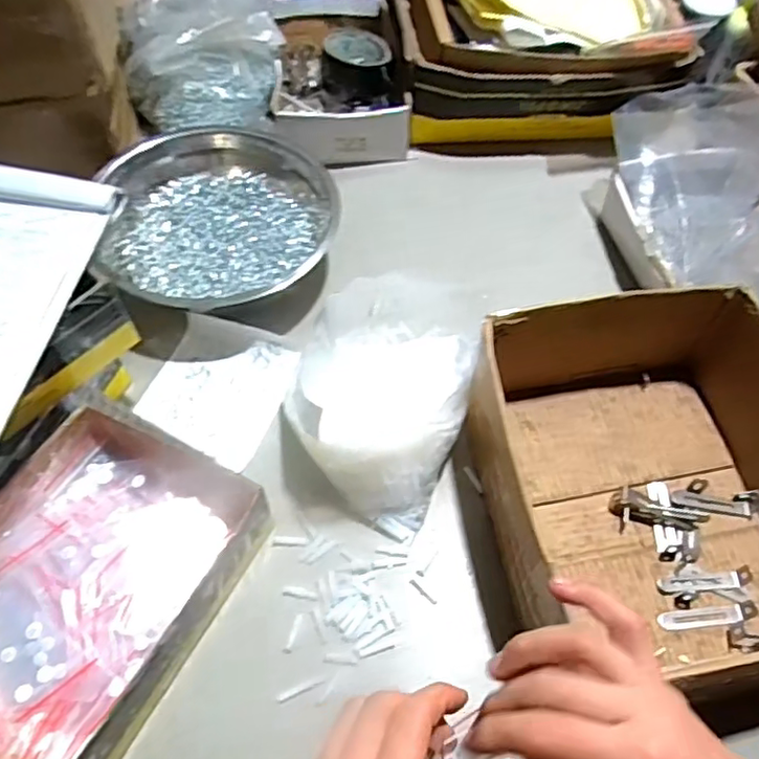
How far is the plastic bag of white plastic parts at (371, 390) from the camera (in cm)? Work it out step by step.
Endpoints: (443, 283), (352, 511)
Actual size ~ 21.9 cm
Apparent size = sqrt((443 - 352)**2 + (511 - 283)**2) = 245 px
Focal length ~ 650 px
Distance from the camera = focal length * actual size / apparent size = 650 * 21.9 / 245 = 58.1 cm
